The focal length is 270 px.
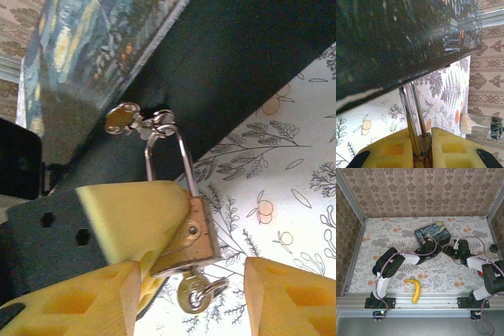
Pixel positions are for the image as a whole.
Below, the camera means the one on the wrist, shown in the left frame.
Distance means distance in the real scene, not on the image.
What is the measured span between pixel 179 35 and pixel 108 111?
48 millimetres

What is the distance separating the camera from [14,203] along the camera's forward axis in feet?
0.51

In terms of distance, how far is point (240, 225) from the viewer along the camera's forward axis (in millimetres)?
166

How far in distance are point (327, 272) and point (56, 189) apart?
159 mm

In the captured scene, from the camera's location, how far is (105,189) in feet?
0.33

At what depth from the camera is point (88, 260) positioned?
0.09 meters

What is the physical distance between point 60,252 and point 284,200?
113 mm

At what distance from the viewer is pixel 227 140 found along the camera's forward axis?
181 millimetres

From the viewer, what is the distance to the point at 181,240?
10.6 cm

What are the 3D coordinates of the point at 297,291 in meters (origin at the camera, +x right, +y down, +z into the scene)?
(0.034, 0.033, 0.070)

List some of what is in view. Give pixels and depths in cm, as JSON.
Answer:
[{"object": "small brass padlock", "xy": [189, 234], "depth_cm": 10.5}, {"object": "key", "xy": [196, 291], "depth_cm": 10.2}]

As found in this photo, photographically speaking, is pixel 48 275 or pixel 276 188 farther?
pixel 276 188

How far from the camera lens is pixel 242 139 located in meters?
0.17

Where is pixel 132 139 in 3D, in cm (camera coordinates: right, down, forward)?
(-2.0, -1.6, 15.2)

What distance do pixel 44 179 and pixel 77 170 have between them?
0.03 m

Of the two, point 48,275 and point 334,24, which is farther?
point 334,24

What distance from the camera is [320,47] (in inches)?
5.24

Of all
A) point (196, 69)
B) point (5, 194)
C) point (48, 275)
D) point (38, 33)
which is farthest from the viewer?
point (38, 33)
